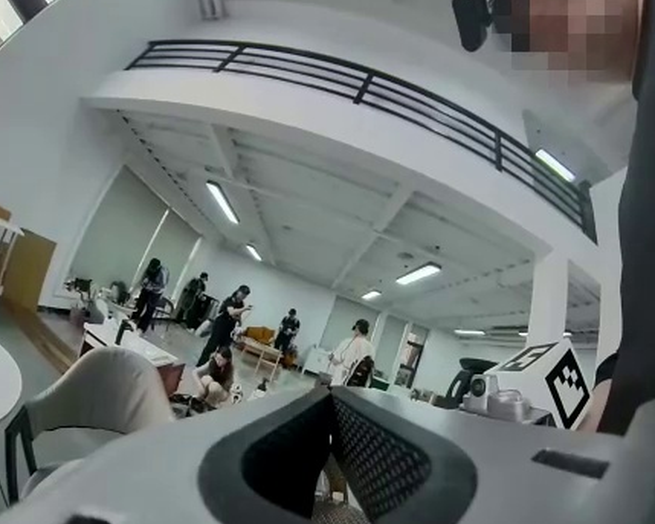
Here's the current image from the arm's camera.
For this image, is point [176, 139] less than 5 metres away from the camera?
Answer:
Yes.
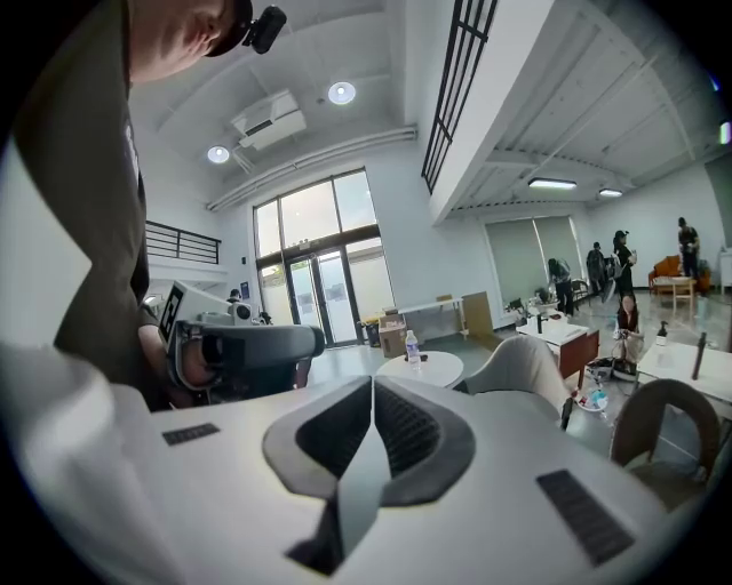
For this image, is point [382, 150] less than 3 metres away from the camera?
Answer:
No.
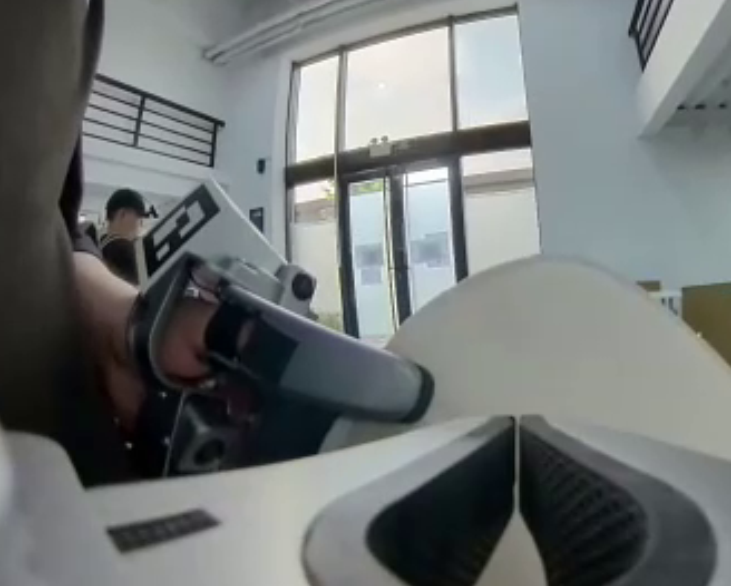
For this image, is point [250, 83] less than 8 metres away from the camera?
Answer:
Yes.
